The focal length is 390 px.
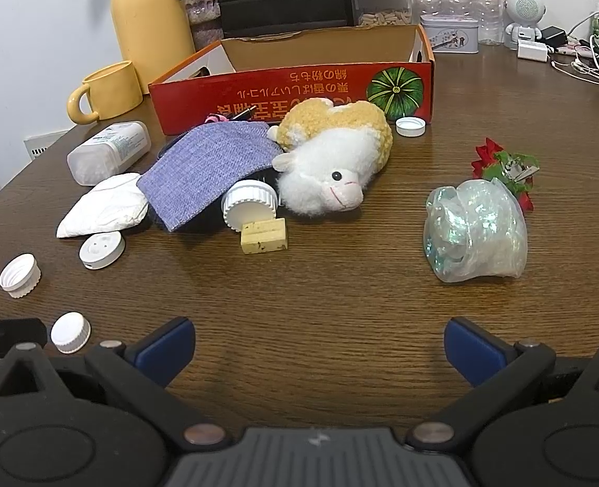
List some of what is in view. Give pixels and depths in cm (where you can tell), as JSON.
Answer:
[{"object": "yellow block", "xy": [263, 236], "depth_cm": 26.4}, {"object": "plush sheep", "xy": [328, 168], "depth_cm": 25.9}, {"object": "red artificial flower", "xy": [506, 168], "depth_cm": 24.1}, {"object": "red cardboard box", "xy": [301, 95]}]

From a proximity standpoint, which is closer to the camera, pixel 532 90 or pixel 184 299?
pixel 184 299

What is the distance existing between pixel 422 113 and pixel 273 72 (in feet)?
0.529

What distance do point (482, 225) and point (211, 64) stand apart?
1.666ft

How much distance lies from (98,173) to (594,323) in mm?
453

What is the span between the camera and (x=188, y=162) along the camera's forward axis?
29.3 centimetres

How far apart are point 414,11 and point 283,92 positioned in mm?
450

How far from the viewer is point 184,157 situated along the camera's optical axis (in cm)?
30.0

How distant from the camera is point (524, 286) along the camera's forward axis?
20.8 centimetres

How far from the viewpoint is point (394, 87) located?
361 mm

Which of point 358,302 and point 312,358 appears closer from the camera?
point 312,358

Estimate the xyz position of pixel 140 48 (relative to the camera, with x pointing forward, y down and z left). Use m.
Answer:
(0.585, -0.337, 0.285)

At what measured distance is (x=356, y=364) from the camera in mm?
193

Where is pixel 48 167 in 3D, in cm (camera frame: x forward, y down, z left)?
(47.5, -10.5, 36.5)

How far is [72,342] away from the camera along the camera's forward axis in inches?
8.57

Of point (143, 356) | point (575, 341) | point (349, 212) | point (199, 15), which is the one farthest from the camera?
point (199, 15)

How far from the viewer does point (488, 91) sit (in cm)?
44.5

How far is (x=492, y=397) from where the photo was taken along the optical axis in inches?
2.58
